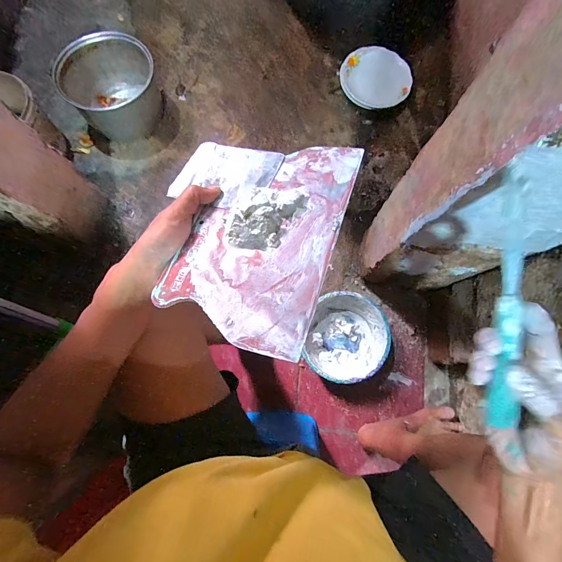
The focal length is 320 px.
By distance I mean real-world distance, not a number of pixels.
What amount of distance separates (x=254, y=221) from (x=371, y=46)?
3.305 ft

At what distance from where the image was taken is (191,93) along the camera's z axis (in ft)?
3.223

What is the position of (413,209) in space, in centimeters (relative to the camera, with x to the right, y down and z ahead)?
(20.5, -11.1, 49.9)

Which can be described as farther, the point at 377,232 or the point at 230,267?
the point at 377,232

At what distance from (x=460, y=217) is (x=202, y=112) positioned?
846 mm

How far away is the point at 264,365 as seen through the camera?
31.21 inches

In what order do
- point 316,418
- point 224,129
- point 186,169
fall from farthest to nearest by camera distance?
point 224,129 → point 316,418 → point 186,169

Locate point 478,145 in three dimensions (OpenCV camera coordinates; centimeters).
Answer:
(20.6, -14.1, 33.6)

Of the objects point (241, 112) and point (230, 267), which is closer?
point (230, 267)

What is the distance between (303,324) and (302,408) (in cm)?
59.4

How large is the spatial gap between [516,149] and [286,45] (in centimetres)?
96.9

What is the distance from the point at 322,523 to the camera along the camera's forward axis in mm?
265

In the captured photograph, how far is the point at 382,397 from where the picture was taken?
770 mm

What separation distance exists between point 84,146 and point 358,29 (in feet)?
2.847

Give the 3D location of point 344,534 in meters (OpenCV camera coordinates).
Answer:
(0.051, 0.206, 0.262)

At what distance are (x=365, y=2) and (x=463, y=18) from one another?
0.269 metres

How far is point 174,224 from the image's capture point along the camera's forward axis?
29.1cm

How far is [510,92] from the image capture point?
0.960 ft

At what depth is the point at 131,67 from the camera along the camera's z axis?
94.9 centimetres

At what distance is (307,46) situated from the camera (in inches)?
39.17

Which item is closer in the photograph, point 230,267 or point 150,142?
point 230,267

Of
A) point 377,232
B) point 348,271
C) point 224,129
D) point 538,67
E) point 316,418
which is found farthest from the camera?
point 224,129

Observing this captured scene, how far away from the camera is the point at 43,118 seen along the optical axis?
81.6 cm
